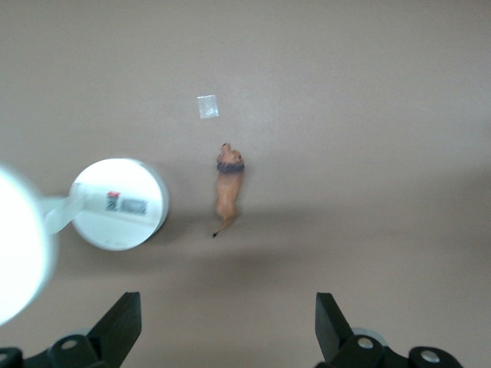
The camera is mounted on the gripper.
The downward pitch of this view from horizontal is 85 degrees.
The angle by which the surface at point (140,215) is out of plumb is 87 degrees.
